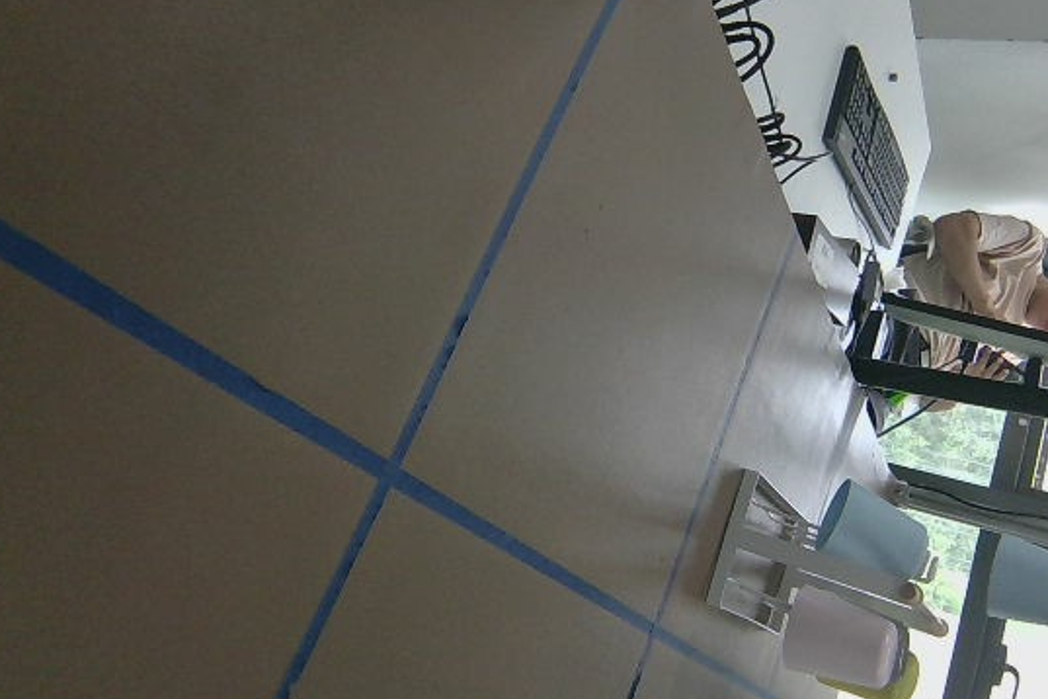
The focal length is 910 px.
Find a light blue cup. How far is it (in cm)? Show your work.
Pixel: (865, 532)
Endpoints: (866, 566), (888, 503)
Apparent span = √((888 − 866)² + (566 − 503)²) = 67 px
Physical span ≈ 6.0 cm
Distance from the camera = focal length × physical span ÷ apparent span = 910 × 6.0 ÷ 67 = 81.5 cm
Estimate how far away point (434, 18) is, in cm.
41.4
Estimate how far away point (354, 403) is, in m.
0.412
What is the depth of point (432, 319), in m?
0.448
